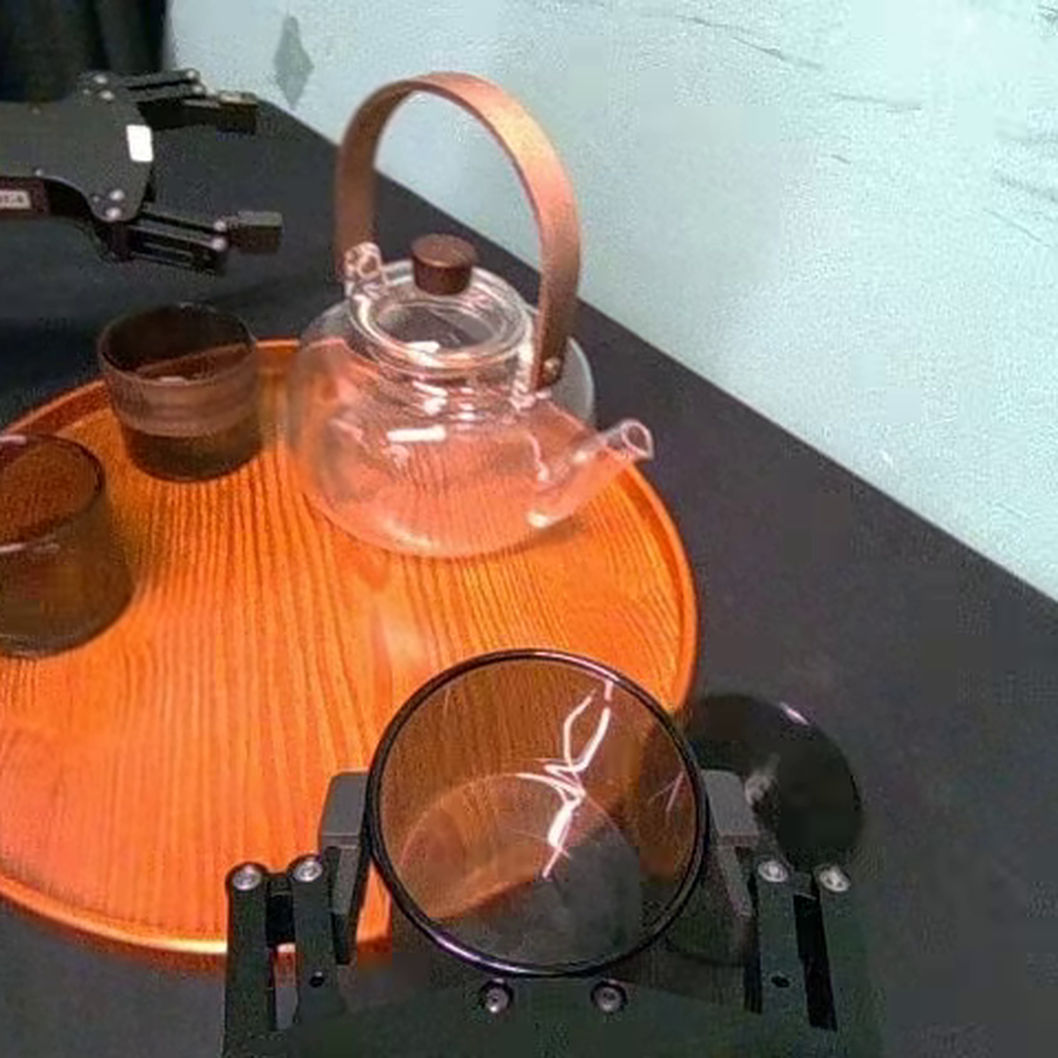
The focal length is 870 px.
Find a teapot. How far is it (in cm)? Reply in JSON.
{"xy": [441, 439], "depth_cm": 35.2}
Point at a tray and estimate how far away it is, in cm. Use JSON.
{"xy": [98, 781], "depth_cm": 29.8}
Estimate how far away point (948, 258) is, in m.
0.394
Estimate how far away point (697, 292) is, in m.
0.519
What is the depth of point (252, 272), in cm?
58.2
